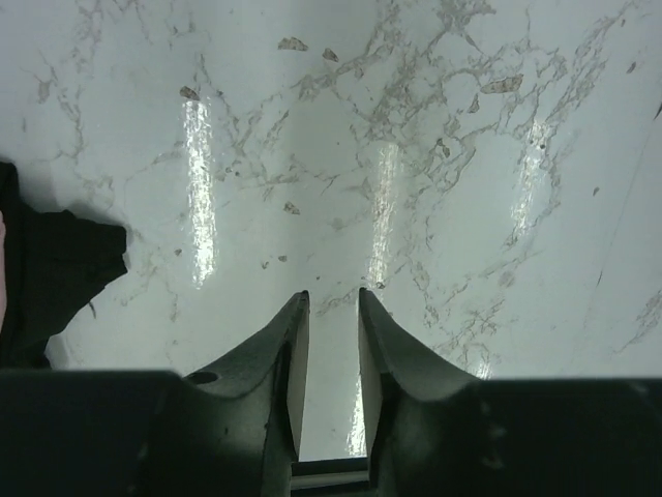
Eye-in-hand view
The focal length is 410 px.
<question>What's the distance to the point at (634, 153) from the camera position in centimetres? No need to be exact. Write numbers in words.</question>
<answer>Twenty-seven centimetres</answer>
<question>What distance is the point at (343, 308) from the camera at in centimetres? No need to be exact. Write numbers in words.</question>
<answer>Twenty-eight centimetres</answer>
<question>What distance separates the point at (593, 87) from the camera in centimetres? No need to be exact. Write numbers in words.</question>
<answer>Twenty-five centimetres</answer>
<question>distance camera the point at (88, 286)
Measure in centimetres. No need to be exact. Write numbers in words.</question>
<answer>Twenty-three centimetres</answer>
